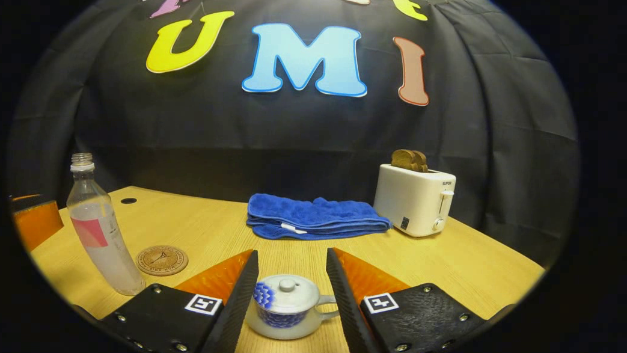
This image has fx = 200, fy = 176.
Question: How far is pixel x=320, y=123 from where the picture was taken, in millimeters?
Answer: about 536mm

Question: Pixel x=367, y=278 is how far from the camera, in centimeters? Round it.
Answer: about 10cm

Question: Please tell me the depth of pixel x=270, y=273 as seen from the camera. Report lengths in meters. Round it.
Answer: about 0.25m

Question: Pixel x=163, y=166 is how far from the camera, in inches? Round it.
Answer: about 19in

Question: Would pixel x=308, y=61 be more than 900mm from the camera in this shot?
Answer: no

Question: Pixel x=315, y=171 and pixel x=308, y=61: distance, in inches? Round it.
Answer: about 15in

